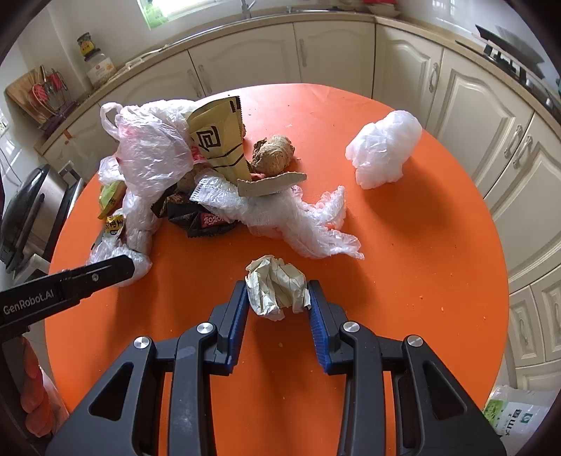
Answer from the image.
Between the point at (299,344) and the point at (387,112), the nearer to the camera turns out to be the point at (299,344).
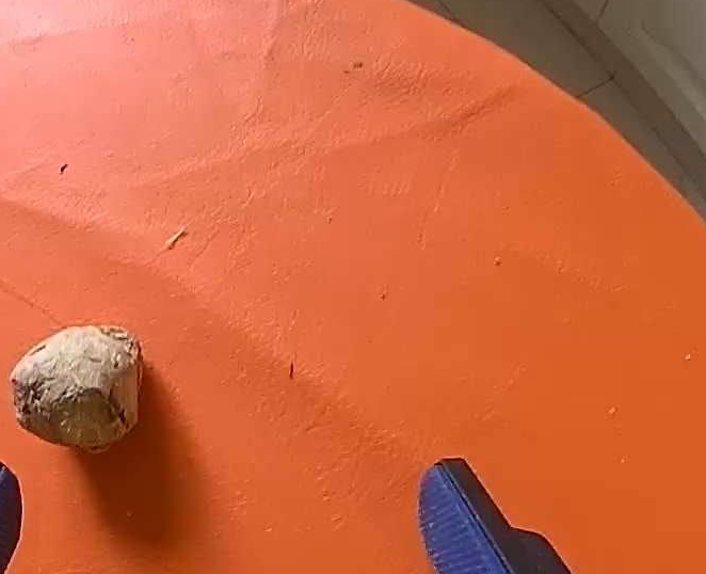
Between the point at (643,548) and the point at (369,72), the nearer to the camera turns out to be the point at (643,548).
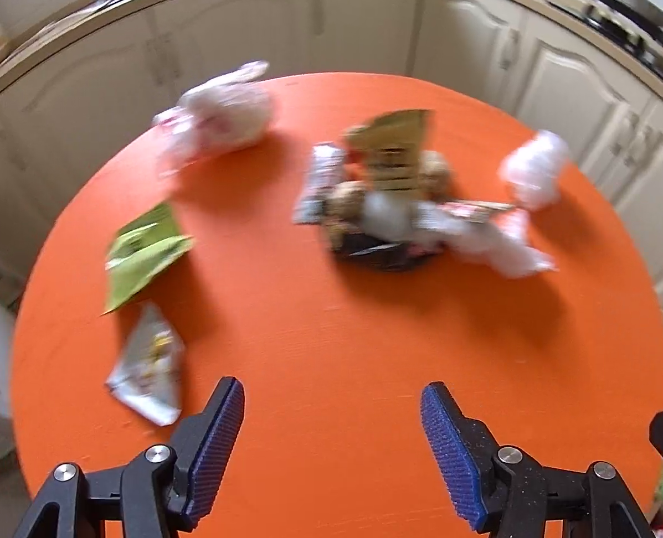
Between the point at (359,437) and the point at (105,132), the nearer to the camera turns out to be the point at (359,437).
